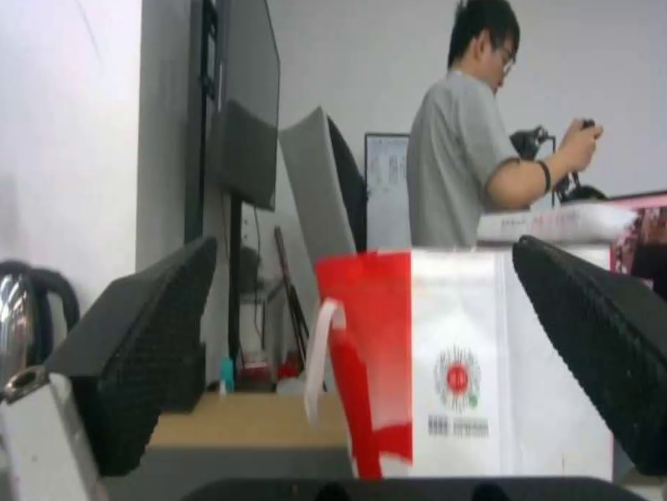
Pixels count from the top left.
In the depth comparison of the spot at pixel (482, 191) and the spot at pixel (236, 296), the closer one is the spot at pixel (482, 191).
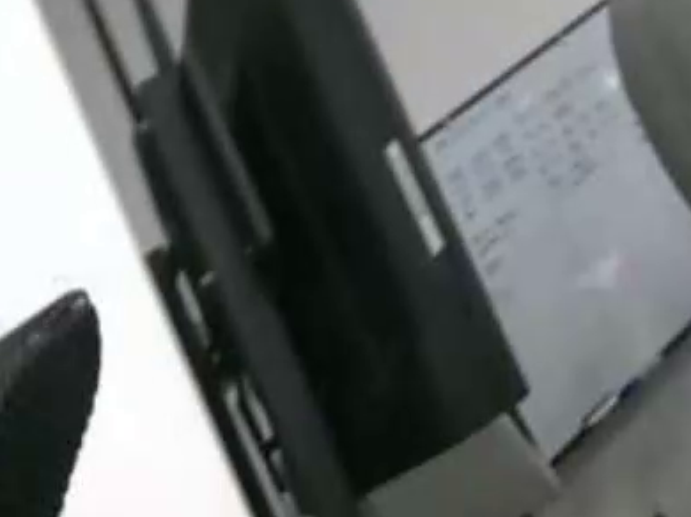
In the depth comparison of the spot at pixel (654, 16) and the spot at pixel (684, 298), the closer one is the spot at pixel (654, 16).
